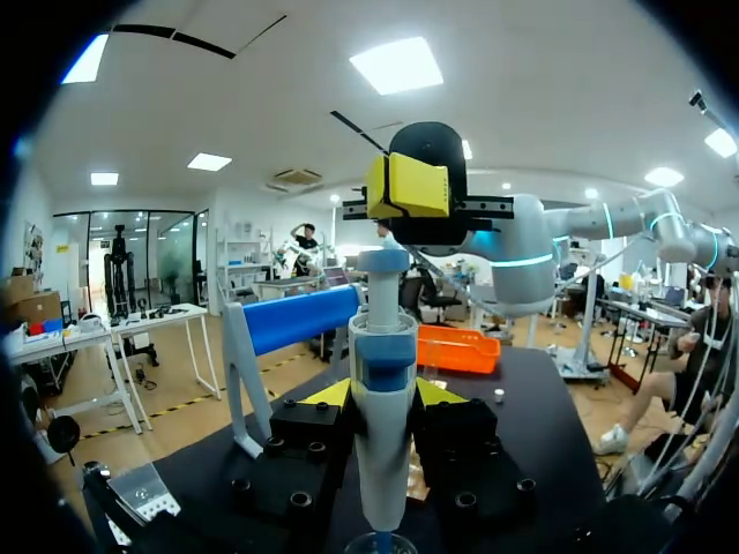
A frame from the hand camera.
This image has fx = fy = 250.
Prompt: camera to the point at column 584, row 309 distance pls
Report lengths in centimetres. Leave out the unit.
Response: 359.2

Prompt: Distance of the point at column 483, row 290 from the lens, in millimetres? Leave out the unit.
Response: 2480

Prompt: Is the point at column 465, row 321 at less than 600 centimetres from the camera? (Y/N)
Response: Y

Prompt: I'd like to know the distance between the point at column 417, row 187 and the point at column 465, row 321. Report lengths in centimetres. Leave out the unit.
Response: 416.0

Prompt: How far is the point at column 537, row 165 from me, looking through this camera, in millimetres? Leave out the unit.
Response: 2947

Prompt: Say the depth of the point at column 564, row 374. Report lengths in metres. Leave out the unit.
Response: 1.715

